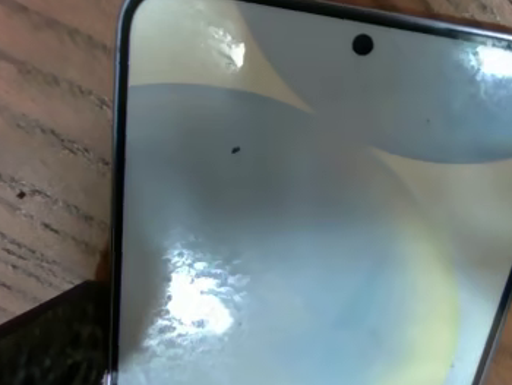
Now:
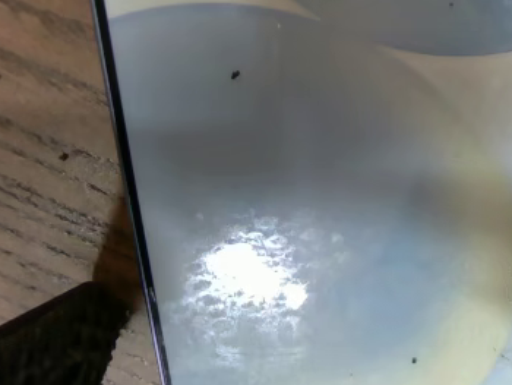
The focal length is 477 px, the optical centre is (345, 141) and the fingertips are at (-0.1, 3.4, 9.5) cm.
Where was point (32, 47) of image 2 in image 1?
[5, 92]
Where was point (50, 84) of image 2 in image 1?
[18, 127]
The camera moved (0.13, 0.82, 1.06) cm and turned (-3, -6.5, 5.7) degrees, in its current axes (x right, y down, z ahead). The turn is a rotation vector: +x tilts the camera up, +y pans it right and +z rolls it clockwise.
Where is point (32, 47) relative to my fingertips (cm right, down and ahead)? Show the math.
Match in image 1: (5, 92)
Lens distortion: small
Without the rotation = (5, 92) rotated by (3, 6.5, -5.7) degrees = (75, 100)
Parallax in y = 100 - 47 = 53 px
Pixels from centre = 100 - 141 = -41 px
Depth = (focal length * move down - pixels from centre * move ahead) / parallax = (477 * 0.82 - (-41) * 1.06) / 53 = (391.14 - (-43.46)) / 53 = 434.6 / 53 = 8.2 cm
Right of the camera = (x - centre x) * depth / focal length = (32 - 345) * 8.2 / 477 = -5.4 cm
Down from the camera = (y - centre y) * depth / focal length = (47 - 141) * 8.2 / 477 = -1.6 cm
Offset = (right, down, depth) - fingertips = (-5.4, -1.6, 8.2) - (-0.1, 3.4, 9.5) = (-5.3, -5.0, -1.3) cm
Would closing now pinch that exact spot? no
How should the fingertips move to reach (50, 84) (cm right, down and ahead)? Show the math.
Match in image 1: (18, 127)
Lens distortion: small
Without the rotation = (18, 127) rotated by (3, 6.5, -5.7) degrees = (91, 132)
Parallax in y = 132 - 84 = 48 px
Pixels from centre = 132 - 141 = -9 px
Depth = (focal length * move down - pixels from centre * move ahead) / parallax = (477 * 0.82 - (-9) * 1.06) / 48 = (391.14 - (-9.54)) / 48 = 400.68 / 48 = 8.3 cm
Right of the camera = (x - centre x) * depth / focal length = (50 - 345) * 8.3 / 477 = -5.1 cm
Down from the camera = (y - centre y) * depth / focal length = (84 - 141) * 8.3 / 477 = -1.0 cm
Offset = (right, down, depth) - fingertips = (-5.1, -1.0, 8.3) - (-0.1, 3.4, 9.5) = (-5.0, -4.4, -1.2) cm
Would closing now pinch that exact spot? no
